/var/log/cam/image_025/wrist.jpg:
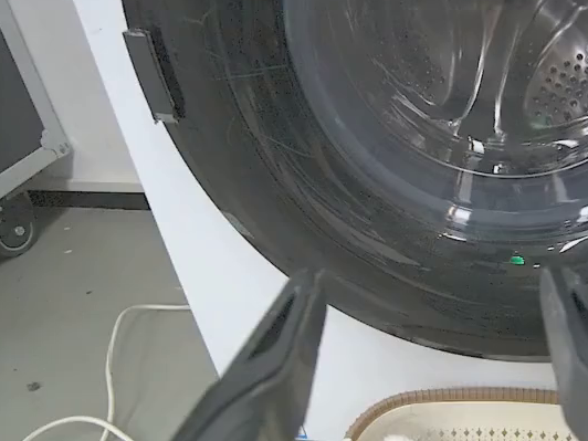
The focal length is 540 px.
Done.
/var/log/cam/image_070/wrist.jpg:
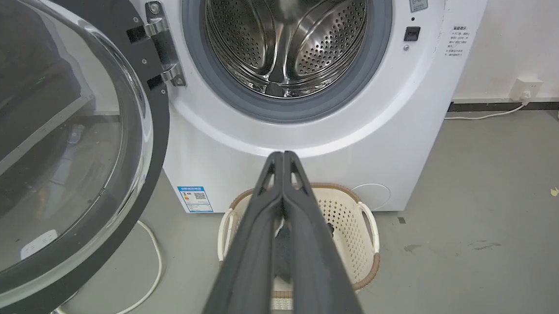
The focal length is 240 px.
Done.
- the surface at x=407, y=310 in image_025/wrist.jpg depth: 40.9 cm
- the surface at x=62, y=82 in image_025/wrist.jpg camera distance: 119.1 cm
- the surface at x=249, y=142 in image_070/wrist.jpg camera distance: 52.1 cm
